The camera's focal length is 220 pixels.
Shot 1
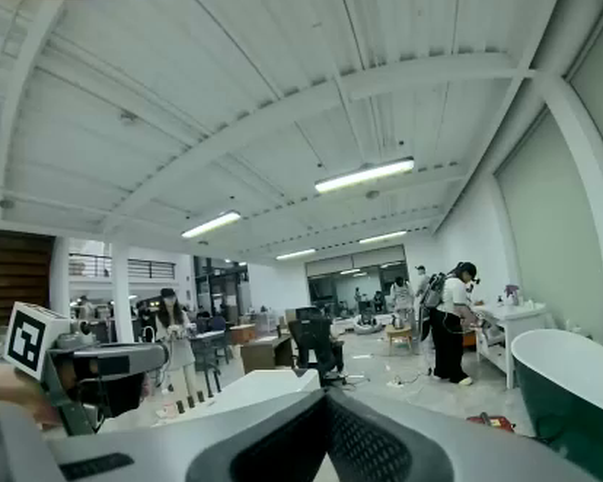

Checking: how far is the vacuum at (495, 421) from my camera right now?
About 0.64m from the camera.
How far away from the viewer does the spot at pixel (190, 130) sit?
About 1.96m from the camera.
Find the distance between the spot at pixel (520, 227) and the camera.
It's about 1.97m away.
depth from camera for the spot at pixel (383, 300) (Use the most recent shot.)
That's 4.60m.
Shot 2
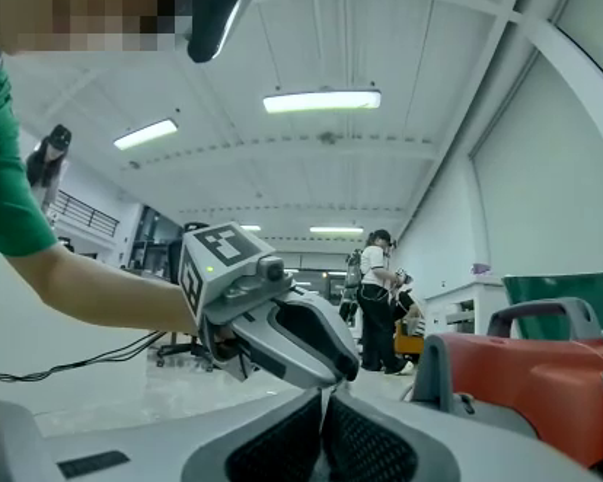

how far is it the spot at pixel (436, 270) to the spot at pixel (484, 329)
About 1.98m, straight-line.
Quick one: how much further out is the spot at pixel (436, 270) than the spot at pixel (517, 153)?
The spot at pixel (436, 270) sits 1.39m further back.
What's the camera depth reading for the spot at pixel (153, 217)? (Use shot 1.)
Approximately 3.51m.
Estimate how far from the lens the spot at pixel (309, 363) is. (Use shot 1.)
That's 2.35m.
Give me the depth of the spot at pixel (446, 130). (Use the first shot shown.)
The camera is 2.18m from the spot at pixel (446, 130).
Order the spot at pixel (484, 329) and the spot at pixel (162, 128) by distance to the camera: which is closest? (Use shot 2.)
The spot at pixel (484, 329) is the nearer one.
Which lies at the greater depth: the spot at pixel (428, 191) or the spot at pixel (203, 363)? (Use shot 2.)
The spot at pixel (428, 191) is more distant.
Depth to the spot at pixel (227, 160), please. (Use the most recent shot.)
3.44m.
